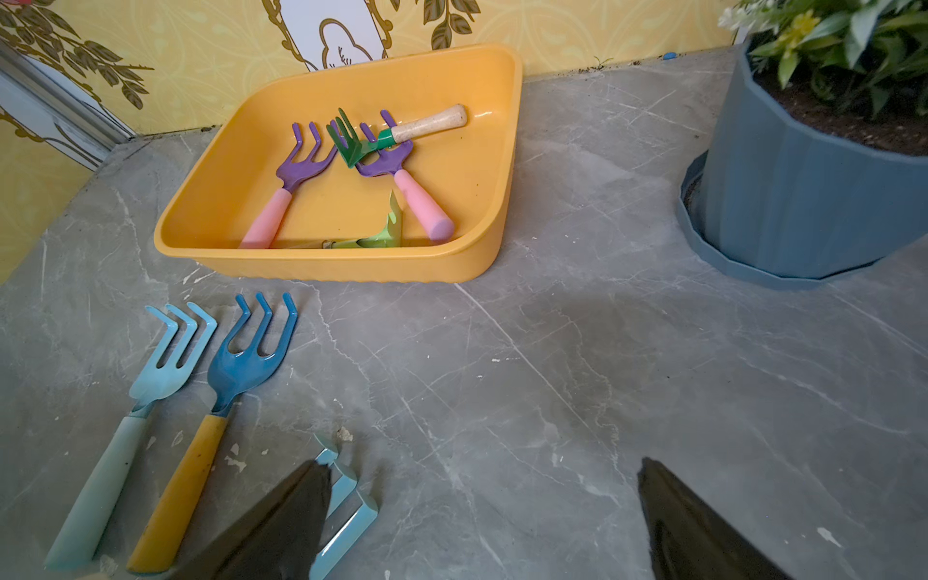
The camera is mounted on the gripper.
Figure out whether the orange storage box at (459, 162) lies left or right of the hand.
left
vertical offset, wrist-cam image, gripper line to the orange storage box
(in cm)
up: 4.5
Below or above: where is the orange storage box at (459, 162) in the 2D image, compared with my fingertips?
above
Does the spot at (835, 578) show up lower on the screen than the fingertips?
yes
